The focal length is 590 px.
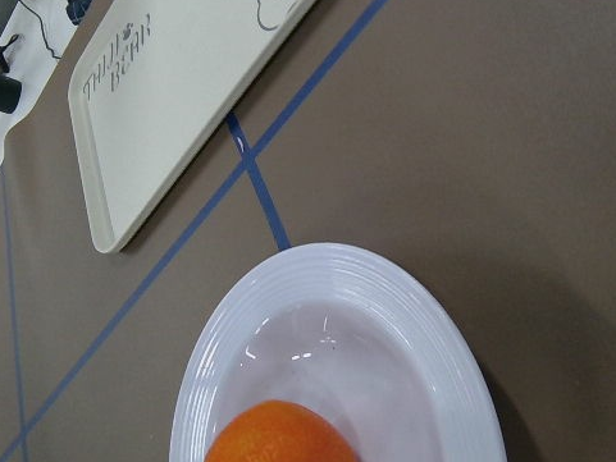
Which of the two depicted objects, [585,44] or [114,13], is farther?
[114,13]

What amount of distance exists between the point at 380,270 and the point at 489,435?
0.284 feet

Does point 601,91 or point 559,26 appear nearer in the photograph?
point 601,91

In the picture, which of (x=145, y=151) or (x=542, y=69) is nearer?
(x=542, y=69)

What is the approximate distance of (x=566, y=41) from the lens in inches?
10.41

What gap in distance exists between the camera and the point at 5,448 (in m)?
0.637

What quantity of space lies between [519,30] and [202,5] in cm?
31.2

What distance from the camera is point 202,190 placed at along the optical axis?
0.459m

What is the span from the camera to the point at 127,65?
59.6 cm

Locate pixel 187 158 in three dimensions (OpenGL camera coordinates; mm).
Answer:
(-93, 57, -465)

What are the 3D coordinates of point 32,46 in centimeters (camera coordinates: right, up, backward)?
(-55.0, 37.0, -121.8)

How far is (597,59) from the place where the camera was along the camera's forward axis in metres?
0.252

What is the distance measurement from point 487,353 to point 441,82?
14.4 cm

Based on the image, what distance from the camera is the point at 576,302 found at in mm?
239

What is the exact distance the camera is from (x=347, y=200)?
34.5 cm

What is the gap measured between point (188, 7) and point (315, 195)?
262 mm

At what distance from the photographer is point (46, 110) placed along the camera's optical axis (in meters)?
0.745

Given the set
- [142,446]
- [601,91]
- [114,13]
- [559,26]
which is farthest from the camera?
[114,13]

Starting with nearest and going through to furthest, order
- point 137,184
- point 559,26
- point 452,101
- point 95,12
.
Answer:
1. point 559,26
2. point 452,101
3. point 137,184
4. point 95,12

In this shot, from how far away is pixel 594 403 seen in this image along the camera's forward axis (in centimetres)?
22.7

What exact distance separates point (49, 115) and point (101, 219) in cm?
25.0

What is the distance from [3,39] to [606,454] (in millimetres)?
1519

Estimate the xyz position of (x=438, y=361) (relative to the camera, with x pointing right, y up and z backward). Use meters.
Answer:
(0.054, -0.054, -0.242)
